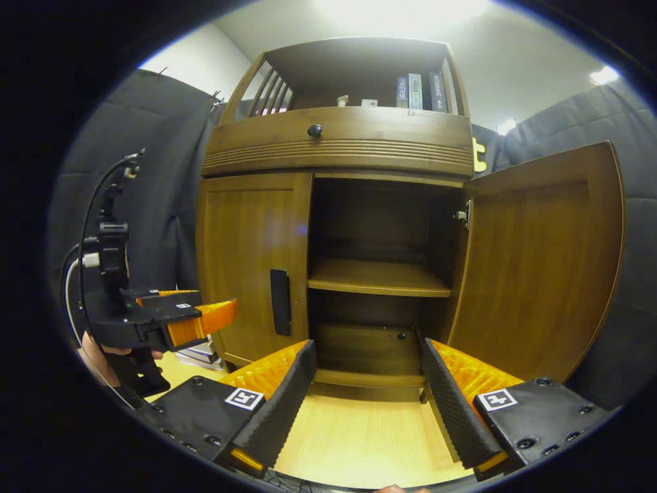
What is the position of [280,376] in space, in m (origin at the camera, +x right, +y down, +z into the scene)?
(-0.028, 0.074, 0.093)

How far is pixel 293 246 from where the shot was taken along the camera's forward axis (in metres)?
0.364

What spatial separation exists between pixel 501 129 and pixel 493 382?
4.778 feet

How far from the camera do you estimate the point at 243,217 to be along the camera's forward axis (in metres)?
0.382

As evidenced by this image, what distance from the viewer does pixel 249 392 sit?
69 mm

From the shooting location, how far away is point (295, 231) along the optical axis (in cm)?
36.0

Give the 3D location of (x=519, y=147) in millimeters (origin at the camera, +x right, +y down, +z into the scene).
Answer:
(965, -627, 714)

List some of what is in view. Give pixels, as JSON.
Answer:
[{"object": "wooden shoe cabinet", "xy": [343, 147]}, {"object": "pale wood floor", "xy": [370, 438]}]

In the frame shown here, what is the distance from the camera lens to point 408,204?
2.031ft

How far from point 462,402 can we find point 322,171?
1.216 ft

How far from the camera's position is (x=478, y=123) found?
857 mm

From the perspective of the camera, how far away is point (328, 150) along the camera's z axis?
1.104ft

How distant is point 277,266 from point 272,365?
0.923ft

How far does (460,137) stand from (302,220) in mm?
324

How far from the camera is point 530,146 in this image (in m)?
0.636
